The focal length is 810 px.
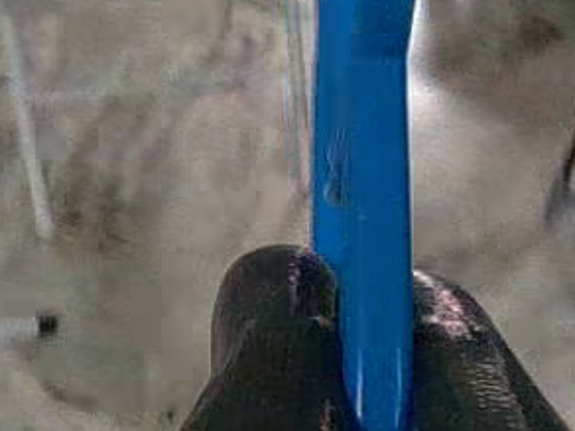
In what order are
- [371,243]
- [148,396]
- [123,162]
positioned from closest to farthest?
[371,243]
[148,396]
[123,162]

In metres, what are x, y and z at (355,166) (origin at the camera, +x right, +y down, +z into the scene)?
(0.007, -0.005, 0.077)

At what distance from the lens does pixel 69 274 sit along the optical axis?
1.071 meters

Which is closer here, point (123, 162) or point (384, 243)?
point (384, 243)

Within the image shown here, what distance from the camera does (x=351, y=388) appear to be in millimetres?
69

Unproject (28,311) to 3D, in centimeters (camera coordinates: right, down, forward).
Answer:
(-33.1, 12.4, 102.0)

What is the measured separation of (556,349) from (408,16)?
1.072 m

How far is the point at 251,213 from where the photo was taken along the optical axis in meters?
1.198

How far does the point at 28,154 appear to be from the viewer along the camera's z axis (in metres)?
1.076

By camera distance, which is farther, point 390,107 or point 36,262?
point 36,262

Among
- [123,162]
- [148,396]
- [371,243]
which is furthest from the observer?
[123,162]

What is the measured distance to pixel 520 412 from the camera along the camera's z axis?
0.216 ft

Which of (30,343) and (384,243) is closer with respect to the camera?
(384,243)

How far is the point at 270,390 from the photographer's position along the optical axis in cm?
6.6

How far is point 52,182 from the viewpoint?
1.202 meters

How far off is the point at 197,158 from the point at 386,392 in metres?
1.221

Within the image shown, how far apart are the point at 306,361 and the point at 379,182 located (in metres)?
0.019

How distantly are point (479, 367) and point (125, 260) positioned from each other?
41.64 inches

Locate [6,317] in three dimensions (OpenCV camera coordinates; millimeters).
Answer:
(-355, 130, 1008)

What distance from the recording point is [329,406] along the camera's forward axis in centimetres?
6.6

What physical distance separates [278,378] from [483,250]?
117.6 centimetres

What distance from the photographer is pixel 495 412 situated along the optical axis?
0.214 ft
